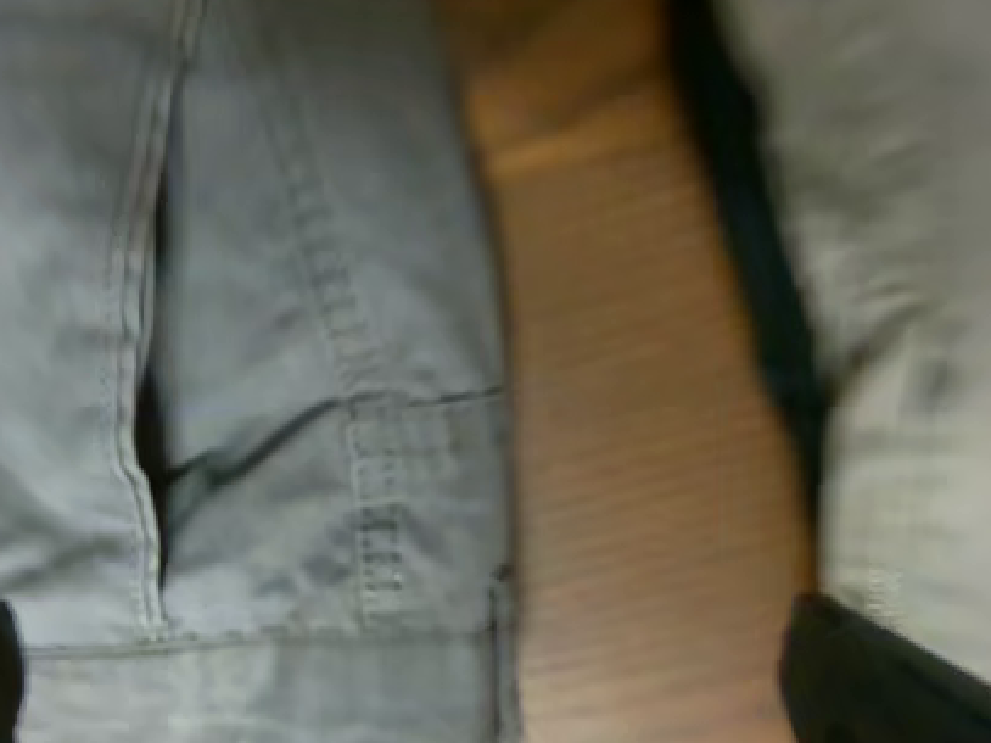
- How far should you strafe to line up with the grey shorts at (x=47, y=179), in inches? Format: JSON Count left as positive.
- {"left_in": 3.3}
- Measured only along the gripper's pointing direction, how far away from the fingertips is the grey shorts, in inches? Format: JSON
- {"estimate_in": 4.6}
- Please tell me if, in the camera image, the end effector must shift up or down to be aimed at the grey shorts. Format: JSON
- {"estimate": "up"}
